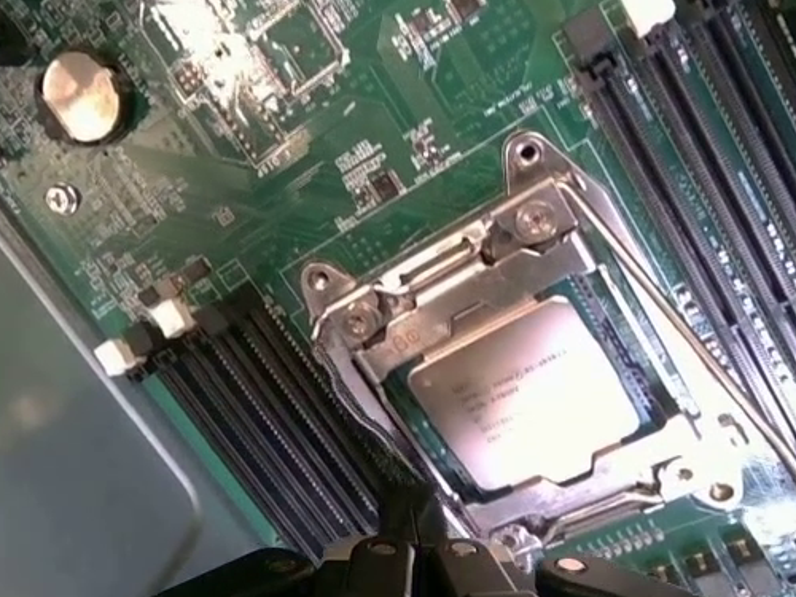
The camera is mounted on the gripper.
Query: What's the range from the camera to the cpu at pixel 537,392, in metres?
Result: 0.143 m
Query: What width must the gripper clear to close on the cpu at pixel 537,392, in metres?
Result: 0.042 m
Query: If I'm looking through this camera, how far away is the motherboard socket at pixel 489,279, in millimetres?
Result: 137 mm
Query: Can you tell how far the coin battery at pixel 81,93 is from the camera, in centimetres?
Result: 14.4 cm
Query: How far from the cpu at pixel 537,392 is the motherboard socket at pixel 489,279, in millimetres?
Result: 29 mm
